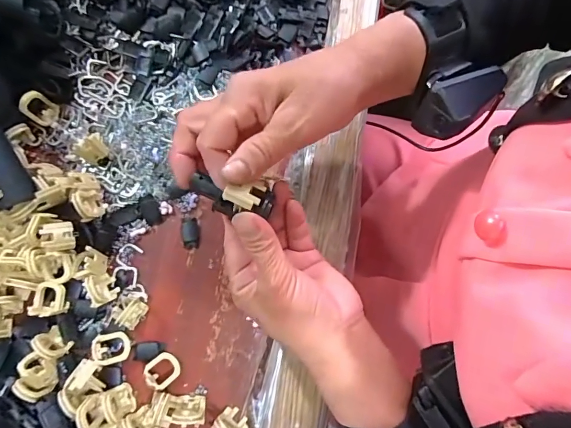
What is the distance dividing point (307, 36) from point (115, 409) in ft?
1.138

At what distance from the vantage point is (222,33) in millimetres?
331

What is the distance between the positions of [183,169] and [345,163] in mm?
136

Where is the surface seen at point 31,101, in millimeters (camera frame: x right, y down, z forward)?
(-206, -92, 304)

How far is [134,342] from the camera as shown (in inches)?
11.28

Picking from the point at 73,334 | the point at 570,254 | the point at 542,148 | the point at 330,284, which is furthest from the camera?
the point at 73,334

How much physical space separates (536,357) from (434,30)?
0.190m

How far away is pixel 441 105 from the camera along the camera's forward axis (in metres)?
0.230

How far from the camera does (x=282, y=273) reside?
0.728 ft

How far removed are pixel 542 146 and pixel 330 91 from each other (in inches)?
4.12

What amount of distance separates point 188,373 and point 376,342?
14.5cm

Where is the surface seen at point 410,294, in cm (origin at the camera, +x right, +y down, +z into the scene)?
(10.3, 6.6, 30.7)

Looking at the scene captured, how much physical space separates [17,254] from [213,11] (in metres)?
0.257

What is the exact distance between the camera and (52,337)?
280mm

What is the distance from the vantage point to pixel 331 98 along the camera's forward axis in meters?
0.206

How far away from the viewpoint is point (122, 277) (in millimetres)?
296

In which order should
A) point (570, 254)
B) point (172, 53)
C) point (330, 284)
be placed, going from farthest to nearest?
point (172, 53), point (330, 284), point (570, 254)

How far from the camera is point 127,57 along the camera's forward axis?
33.0cm

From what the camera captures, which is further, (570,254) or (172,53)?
(172,53)

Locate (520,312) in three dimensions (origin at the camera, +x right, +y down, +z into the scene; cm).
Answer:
(9.4, 3.9, 14.9)

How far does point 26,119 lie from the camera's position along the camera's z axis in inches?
12.09

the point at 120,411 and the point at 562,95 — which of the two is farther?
the point at 120,411

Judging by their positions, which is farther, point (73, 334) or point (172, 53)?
point (172, 53)
